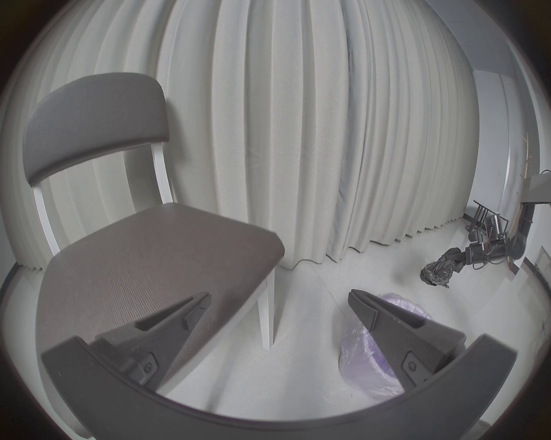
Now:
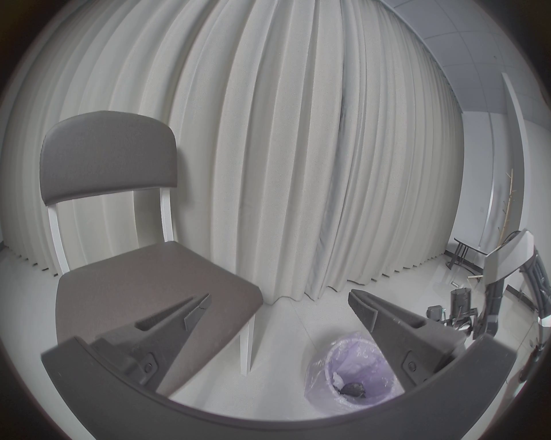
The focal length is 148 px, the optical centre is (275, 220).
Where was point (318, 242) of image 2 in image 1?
[338, 195]
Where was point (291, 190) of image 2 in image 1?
[302, 133]
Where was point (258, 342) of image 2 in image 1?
[280, 312]
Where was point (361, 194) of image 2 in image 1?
[380, 142]
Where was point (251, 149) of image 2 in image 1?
[251, 91]
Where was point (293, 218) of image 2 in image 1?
[308, 168]
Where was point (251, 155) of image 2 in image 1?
[251, 97]
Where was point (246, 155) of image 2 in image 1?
[246, 97]
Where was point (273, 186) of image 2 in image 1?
[281, 132]
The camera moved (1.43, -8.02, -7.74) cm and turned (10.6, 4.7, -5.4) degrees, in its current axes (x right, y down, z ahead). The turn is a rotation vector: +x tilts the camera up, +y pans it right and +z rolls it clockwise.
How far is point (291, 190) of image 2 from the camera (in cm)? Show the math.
Same point in image 1: (302, 133)
Lens distortion: too large to triangulate
Estimated depth ≈ 59.2 cm
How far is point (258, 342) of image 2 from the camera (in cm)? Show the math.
Same point in image 1: (280, 312)
Lens distortion: too large to triangulate
Estimated depth ≈ 53.5 cm
